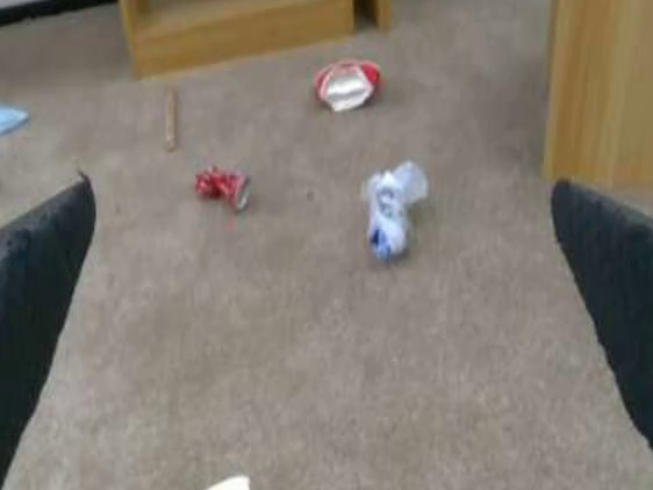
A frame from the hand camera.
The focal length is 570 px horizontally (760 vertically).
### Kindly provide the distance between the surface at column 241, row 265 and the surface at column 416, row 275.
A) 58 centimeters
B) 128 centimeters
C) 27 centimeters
C) 27 centimeters

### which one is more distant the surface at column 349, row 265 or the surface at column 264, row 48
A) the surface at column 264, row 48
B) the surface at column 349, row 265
A) the surface at column 264, row 48

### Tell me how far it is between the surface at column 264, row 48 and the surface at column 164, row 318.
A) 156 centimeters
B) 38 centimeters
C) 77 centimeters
C) 77 centimeters

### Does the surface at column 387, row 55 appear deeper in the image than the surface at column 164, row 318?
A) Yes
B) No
A) Yes

